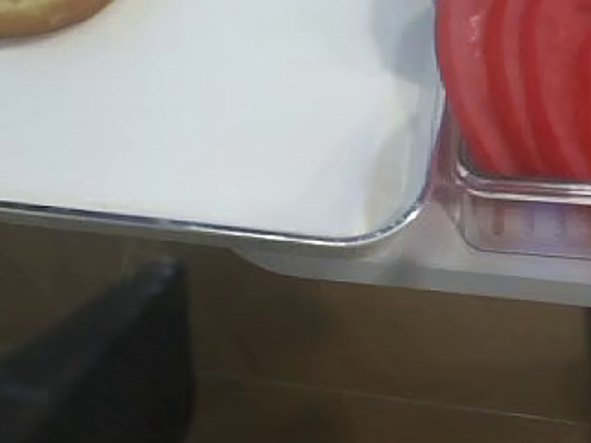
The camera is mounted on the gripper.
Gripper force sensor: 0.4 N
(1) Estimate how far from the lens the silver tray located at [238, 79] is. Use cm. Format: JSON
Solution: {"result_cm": 34.3}
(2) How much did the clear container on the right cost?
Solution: Can't tell from the photo.
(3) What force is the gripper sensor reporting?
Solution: 0.4 N
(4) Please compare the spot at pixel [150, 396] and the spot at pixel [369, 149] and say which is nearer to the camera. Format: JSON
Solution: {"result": "spot at pixel [150, 396]"}
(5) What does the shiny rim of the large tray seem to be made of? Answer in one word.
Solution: Metal
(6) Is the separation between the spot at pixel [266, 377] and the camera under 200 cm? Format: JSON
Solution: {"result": true}
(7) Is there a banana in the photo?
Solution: No, there is no banana in view.
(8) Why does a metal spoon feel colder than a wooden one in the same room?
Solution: Metal conducts heat away from your hand faster than wood does.
